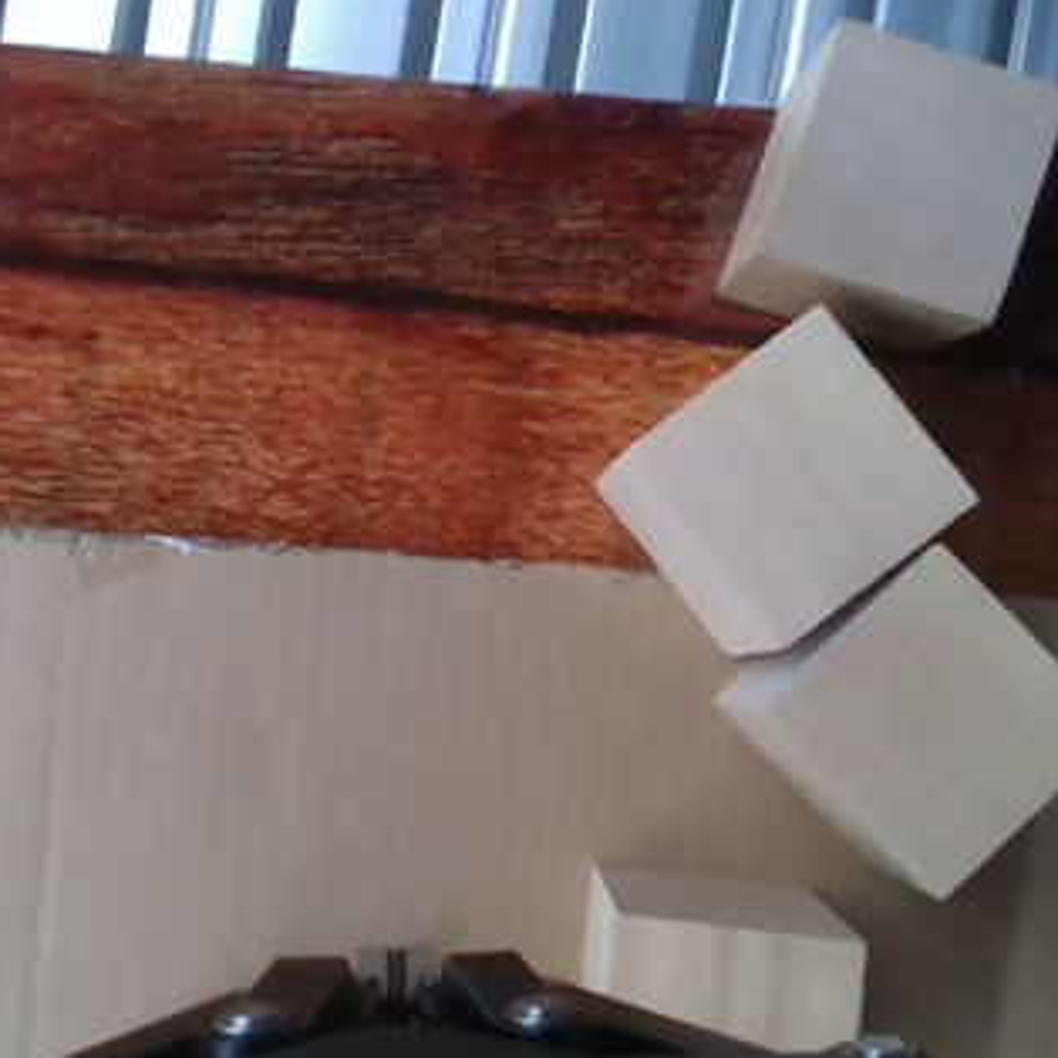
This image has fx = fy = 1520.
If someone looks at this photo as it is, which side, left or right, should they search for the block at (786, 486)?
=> Right
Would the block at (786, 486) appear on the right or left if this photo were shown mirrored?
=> Left
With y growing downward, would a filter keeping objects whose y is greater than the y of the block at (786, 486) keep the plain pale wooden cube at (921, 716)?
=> Yes
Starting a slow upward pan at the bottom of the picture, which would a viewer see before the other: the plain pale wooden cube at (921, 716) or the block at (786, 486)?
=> The plain pale wooden cube
